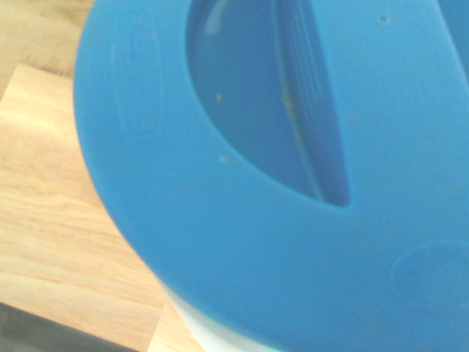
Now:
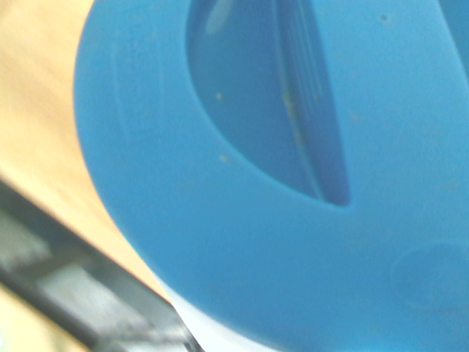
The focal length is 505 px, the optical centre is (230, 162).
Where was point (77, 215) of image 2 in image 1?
out of view
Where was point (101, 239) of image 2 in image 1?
out of view
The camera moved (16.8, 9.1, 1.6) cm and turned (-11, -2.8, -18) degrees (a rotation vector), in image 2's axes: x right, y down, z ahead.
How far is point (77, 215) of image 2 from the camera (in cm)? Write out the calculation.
In image 1: out of view, so can't triangulate
Depth ≈ 42.1 cm
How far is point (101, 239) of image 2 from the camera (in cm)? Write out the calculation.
In image 1: out of view, so can't triangulate
Depth ≈ 42.1 cm
